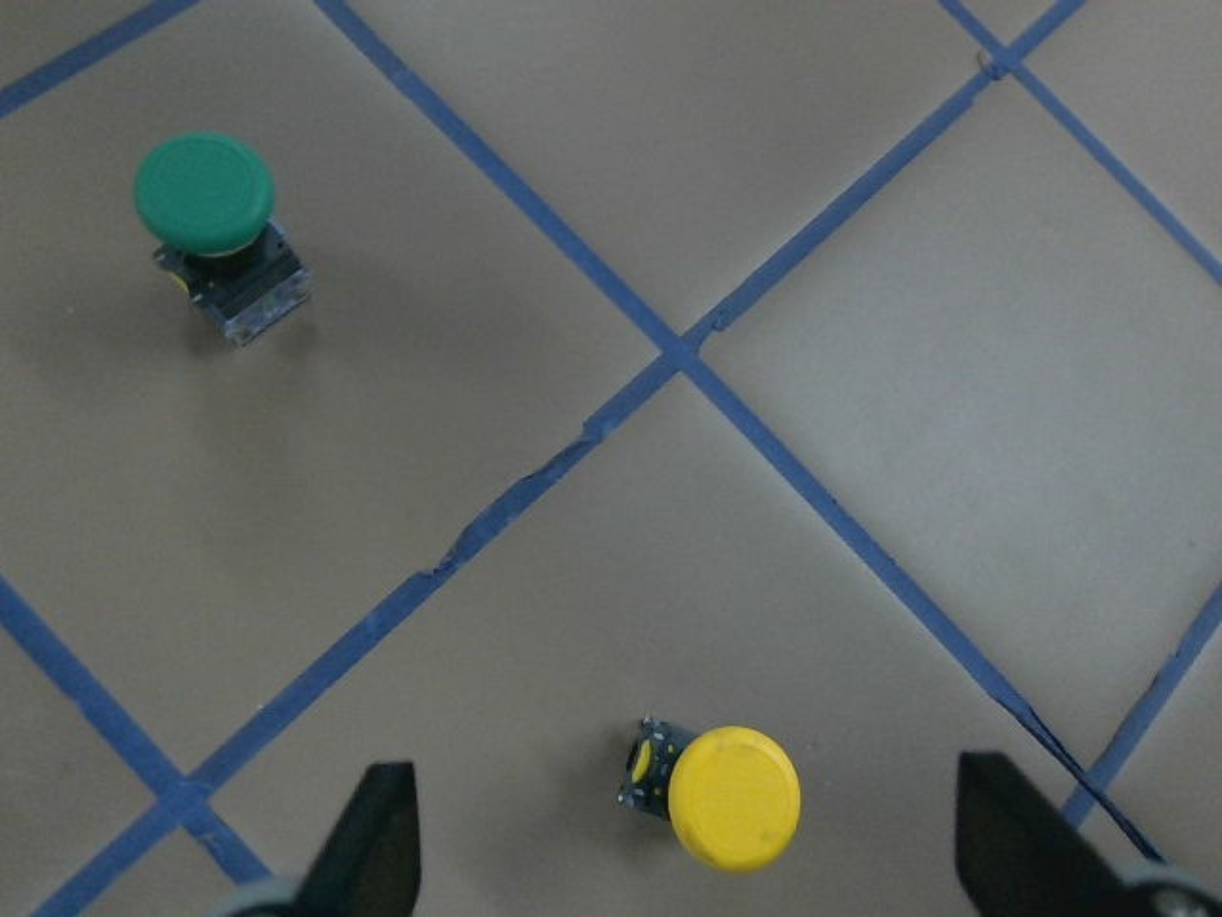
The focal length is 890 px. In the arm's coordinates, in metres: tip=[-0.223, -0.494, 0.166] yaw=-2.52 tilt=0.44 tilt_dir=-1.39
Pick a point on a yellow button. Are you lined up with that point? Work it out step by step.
Yellow button: at (736, 793)
Spot straight below the gripper: (563, 750)
Error right in the picture ~ 0.039 m
Error up in the picture ~ -0.011 m
Picture right, in the arm's axes = (cos(yaw), sin(yaw)) = (cos(-2.52), sin(-2.52)) = (-0.813, -0.582)
Picture up, in the arm's axes = (-sin(yaw), cos(yaw)) = (0.582, -0.813)
Move = error right * picture right + error up * picture up = 0.039 * (-0.813, -0.582) + (-0.011) * (0.582, -0.813) = (-0.038, -0.014) m
Target = tip + move = (-0.223, -0.494) + (-0.038, -0.014) = (-0.261, -0.508) m
Distance to move = sqrt((-0.038)**2 + (-0.014)**2) = 0.040 m
Lined up (within 0.02 m)? 0.040 >= 0.02, so no
